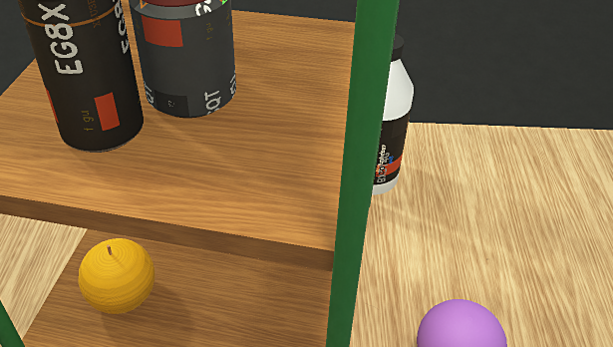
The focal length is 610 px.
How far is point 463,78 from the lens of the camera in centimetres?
209.5

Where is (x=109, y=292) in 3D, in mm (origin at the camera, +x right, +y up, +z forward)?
(-155, -93, 471)

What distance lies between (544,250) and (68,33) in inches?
18.73

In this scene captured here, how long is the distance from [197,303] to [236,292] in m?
0.035

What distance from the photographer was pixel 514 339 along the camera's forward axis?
0.525 m

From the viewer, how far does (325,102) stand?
413 mm

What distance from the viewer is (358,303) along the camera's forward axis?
54.5 centimetres

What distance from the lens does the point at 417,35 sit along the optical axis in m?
2.291

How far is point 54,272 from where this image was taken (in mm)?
556

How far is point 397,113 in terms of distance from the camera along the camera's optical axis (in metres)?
0.571

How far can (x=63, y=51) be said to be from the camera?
0.314 metres

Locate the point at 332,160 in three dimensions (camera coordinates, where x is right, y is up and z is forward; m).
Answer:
(0.016, 0.008, 0.371)

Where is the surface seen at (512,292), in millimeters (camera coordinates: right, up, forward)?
(184, -106, 559)

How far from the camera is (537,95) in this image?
203.4 cm
